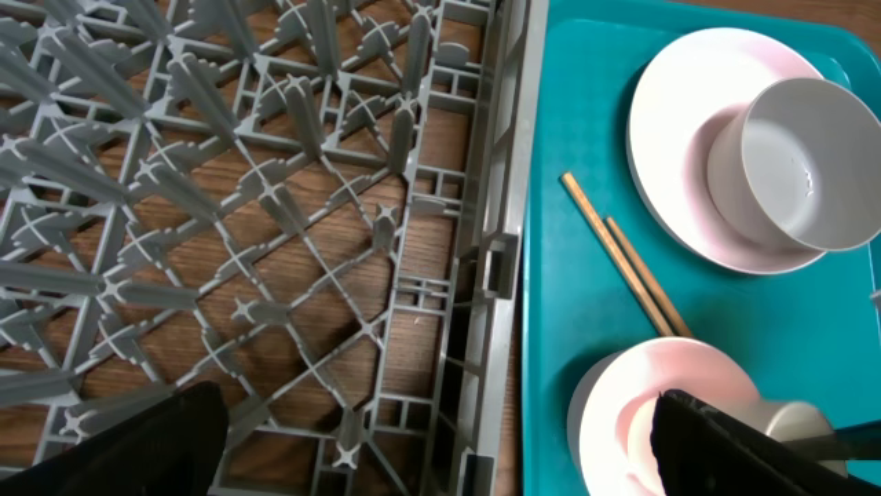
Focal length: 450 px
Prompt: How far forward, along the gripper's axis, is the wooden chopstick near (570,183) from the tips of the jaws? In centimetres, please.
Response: 23.0 cm

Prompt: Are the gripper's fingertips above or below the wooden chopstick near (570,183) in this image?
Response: below

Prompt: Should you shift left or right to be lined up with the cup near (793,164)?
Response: right

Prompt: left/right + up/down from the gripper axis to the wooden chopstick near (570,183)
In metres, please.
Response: right 0.090 m, down 0.024 m

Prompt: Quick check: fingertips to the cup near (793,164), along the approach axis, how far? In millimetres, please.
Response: 264 mm

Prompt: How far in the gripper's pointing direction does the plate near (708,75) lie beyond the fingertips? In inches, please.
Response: 11.6 in

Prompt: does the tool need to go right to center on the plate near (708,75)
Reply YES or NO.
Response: YES

